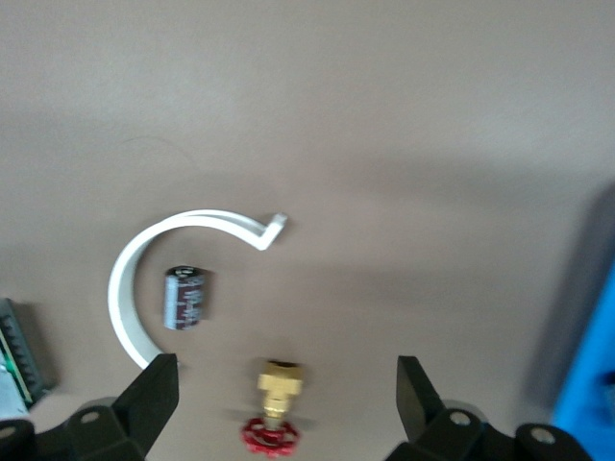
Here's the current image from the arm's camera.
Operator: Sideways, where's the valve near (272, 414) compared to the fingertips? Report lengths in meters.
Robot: Left by 0.023 m
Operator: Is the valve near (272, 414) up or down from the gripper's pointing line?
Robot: Down
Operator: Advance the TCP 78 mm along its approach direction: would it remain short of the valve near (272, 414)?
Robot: Yes
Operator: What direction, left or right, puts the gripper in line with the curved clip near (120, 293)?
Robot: Left
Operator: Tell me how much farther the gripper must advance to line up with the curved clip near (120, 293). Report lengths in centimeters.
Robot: Approximately 14.6 cm
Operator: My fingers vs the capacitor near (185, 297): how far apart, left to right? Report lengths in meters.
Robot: Left by 0.093 m
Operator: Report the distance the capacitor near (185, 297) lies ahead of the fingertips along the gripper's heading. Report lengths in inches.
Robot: Approximately 5.6 in
